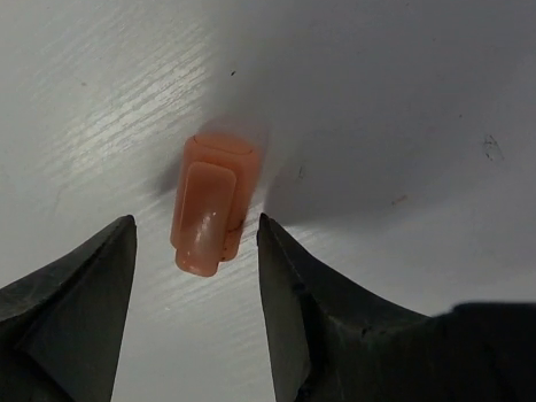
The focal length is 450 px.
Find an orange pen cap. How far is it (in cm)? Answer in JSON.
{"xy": [220, 164], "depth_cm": 13.9}
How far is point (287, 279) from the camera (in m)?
0.09
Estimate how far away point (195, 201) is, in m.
0.14
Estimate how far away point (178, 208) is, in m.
0.15
